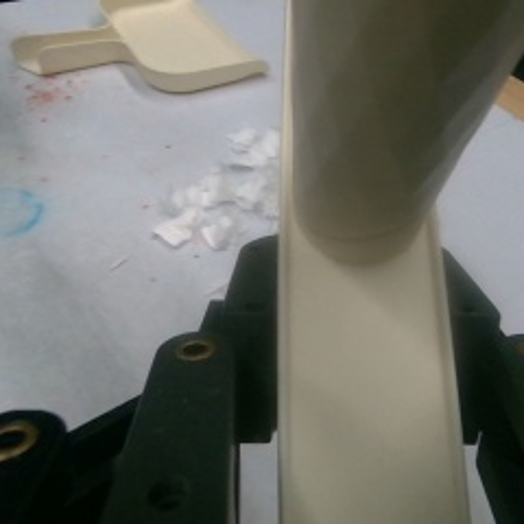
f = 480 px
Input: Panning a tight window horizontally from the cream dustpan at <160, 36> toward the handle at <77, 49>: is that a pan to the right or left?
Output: Left
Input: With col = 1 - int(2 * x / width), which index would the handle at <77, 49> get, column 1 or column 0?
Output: Column 1
